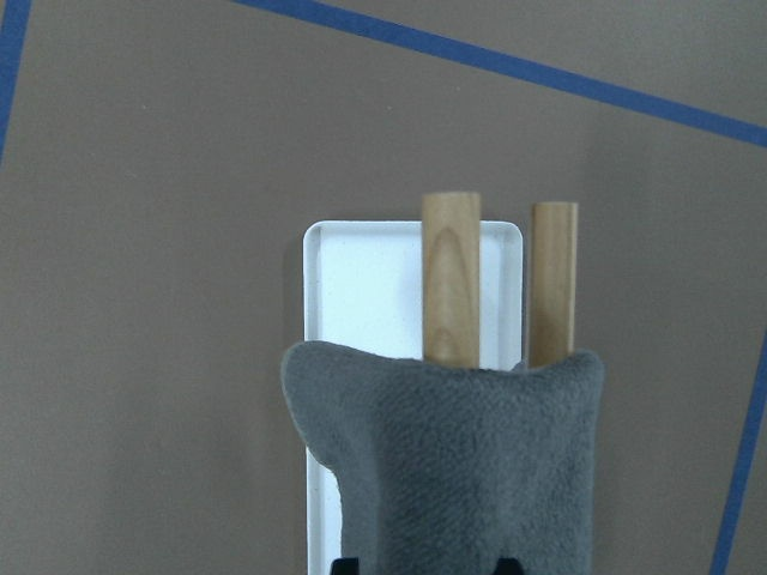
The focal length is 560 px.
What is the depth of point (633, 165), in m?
0.287
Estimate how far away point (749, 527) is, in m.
0.312
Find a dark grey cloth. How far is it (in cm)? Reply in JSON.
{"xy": [461, 467], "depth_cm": 11.9}
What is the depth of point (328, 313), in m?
0.268
